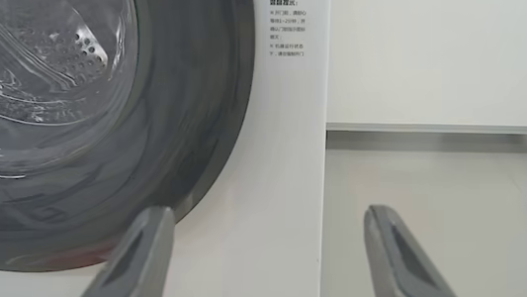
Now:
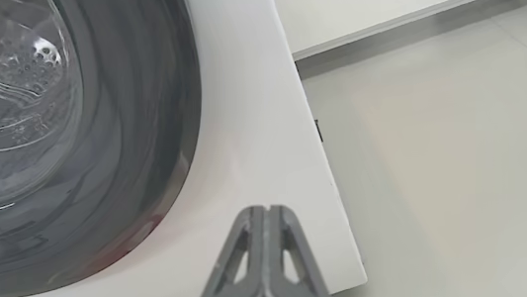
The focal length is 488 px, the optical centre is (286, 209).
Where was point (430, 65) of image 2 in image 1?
[431, 176]
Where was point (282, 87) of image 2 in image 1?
[307, 155]
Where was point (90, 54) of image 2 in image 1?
[146, 67]
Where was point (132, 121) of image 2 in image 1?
[161, 141]
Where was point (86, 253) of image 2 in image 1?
[66, 247]
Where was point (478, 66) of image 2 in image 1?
[473, 192]
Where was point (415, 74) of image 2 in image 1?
[416, 180]
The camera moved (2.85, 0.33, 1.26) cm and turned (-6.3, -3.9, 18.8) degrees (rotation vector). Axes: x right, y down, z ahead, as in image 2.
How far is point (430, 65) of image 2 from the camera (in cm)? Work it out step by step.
Same point in image 1: (431, 176)
Lens distortion: small
With the camera's turn undone = (431, 176) rotated by (6.3, 3.9, -18.8) degrees = (442, 68)
Shift in x = 442 − 430 = 12 px
Pixels from centre = 442 − 286 = 156 px
Depth = (focal length × move right − pixels from centre × move ahead) ÷ shift = (488 × 2.85 − 156 × 1.26) ÷ 12 = (1390.8 − 196.56) ÷ 12 = 1194.24 ÷ 12 = 99.5 cm
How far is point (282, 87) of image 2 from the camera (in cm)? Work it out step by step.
Same point in image 1: (307, 155)
Lens distortion: small
With the camera's turn undone = (307, 155) rotated by (6.3, 3.9, -18.8) degrees = (313, 91)
Shift in x = 313 − 282 = 31 px
Pixels from centre = 313 − 286 = 27 px
Depth = (focal length × move right − pixels from centre × move ahead) ÷ shift = (488 × 2.85 − 27 × 1.26) ÷ 31 = (1390.8 − 34.02) ÷ 31 = 1356.78 ÷ 31 = 43.8 cm
